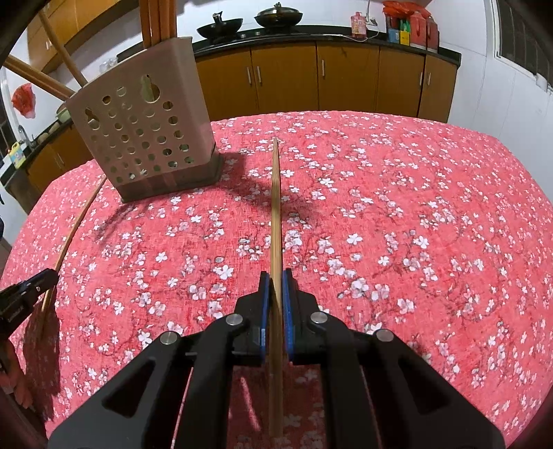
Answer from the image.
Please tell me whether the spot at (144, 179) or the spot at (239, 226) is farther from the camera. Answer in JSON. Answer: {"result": "spot at (144, 179)"}
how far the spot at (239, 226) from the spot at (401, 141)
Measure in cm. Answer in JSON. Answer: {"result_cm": 23.1}
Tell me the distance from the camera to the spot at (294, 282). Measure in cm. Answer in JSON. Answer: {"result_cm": 10.6}
